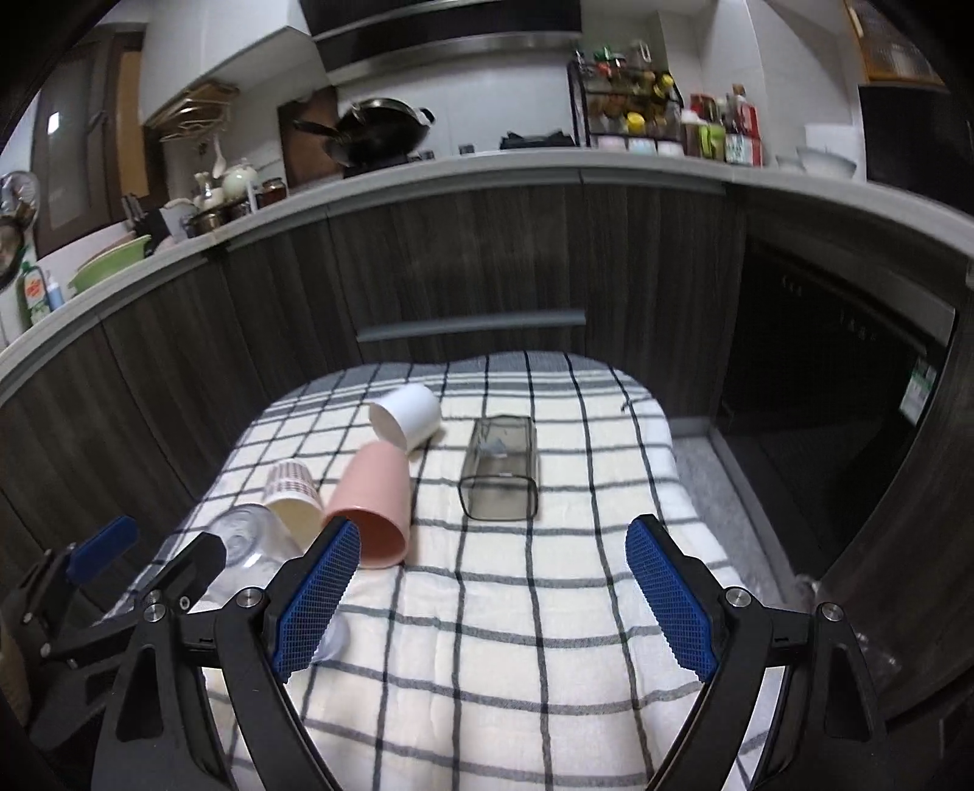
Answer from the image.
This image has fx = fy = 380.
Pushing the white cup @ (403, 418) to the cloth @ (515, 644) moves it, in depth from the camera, closer
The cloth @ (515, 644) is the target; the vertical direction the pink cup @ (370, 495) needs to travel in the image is down.
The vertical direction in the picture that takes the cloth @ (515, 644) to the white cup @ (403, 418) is up.
